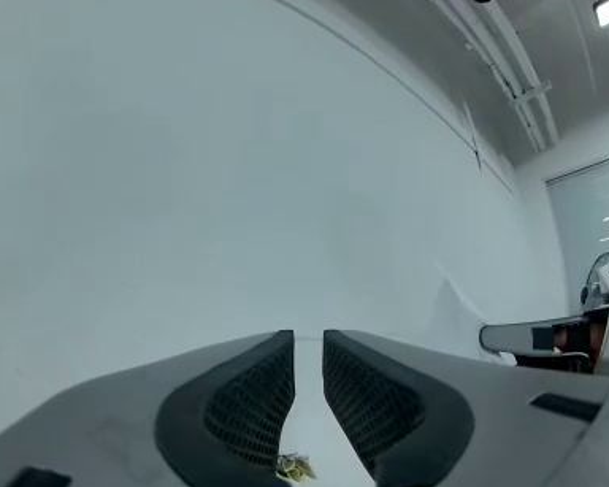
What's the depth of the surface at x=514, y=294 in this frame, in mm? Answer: approximately 1288 mm
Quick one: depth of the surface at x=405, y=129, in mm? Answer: approximately 860 mm
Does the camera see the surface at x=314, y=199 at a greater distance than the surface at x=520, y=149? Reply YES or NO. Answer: NO
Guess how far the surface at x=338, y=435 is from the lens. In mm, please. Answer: approximately 485 mm
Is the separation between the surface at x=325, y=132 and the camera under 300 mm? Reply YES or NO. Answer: NO
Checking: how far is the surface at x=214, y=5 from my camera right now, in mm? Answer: approximately 480 mm
